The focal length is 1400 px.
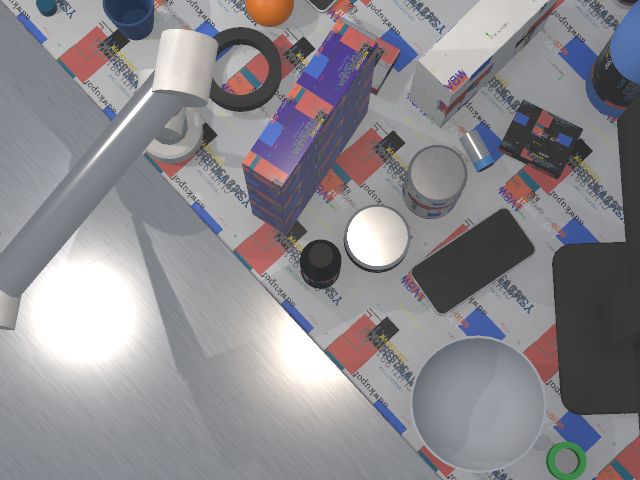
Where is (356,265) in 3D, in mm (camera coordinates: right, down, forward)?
(47, 33, 1798)

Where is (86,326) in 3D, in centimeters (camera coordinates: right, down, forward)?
(-42.6, 15.8, 254.8)

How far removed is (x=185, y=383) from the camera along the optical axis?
2531 millimetres

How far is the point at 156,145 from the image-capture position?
1796 mm

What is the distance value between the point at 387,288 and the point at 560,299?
0.222m

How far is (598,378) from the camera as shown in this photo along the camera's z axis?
1.773m

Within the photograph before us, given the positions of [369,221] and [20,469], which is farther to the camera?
[20,469]

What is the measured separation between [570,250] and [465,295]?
0.148 m

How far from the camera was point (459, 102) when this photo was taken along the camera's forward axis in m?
1.784

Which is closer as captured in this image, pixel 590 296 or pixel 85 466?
pixel 590 296

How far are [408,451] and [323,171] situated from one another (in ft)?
2.911

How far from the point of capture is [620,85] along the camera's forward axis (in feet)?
5.651

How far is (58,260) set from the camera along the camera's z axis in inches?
101.11

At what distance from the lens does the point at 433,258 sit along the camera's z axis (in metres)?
1.800

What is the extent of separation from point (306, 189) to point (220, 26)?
0.937ft

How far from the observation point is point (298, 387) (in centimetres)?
253.1

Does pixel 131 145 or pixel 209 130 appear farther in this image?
pixel 209 130

